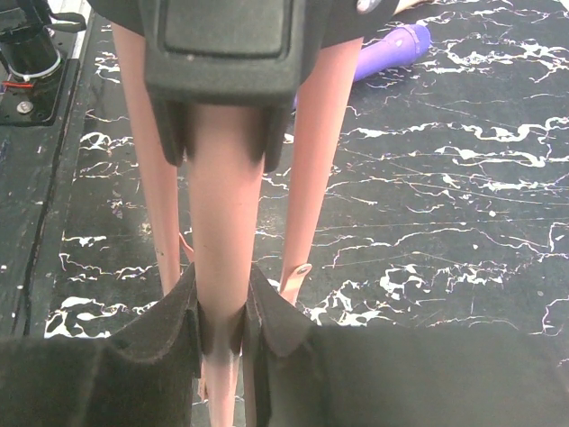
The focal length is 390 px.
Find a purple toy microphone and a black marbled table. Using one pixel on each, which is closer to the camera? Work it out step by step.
Purple toy microphone: at (387, 49), depth ~ 48.6 cm
Black marbled table: at (477, 225), depth ~ 39.8 cm
Compare the depths: 39.8 < 48.6
Closer: black marbled table
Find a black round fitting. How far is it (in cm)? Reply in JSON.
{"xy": [18, 40], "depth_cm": 45.8}
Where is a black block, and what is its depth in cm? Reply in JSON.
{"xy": [225, 45], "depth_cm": 5.6}
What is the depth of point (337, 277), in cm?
37.0
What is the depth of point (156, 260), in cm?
38.0
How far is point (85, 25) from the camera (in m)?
0.548
